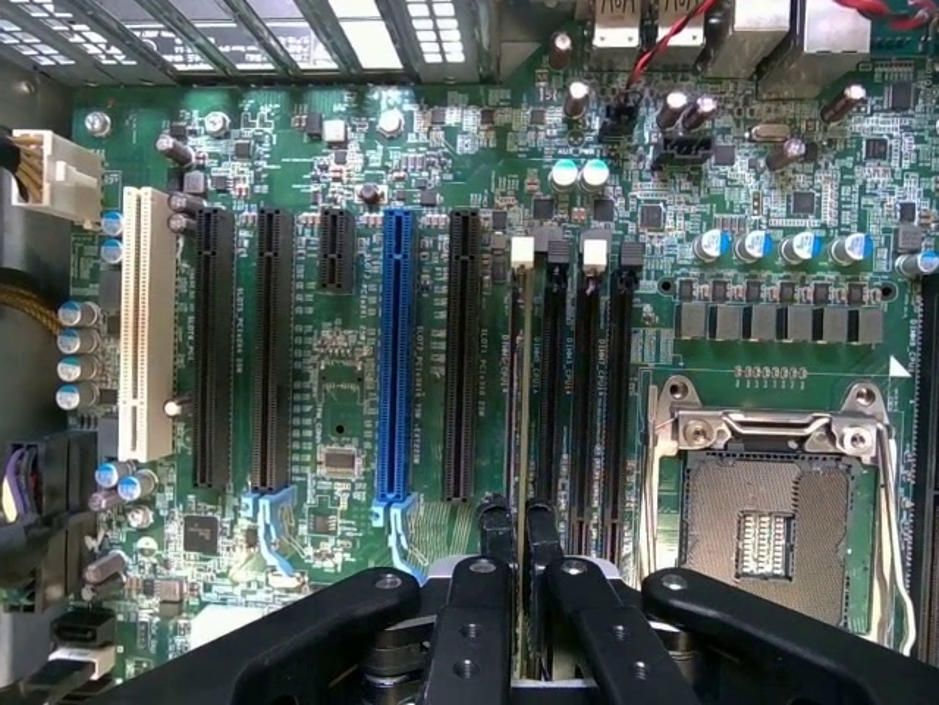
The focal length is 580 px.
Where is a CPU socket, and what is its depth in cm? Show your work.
Pixel: (763, 514)
Endpoints: (640, 505), (896, 513)
Apparent span = sqrt((896 - 640)^2 + (513 - 505)^2) = 256 px
Physical span ≈ 7.4 cm
Depth = focal length * physical span / apparent span = 580 * 7.4 / 256 = 16.8 cm
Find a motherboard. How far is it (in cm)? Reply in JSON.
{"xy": [339, 382], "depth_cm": 18.9}
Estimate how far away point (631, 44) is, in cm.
16.4
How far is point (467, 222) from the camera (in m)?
0.176
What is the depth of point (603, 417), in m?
0.180
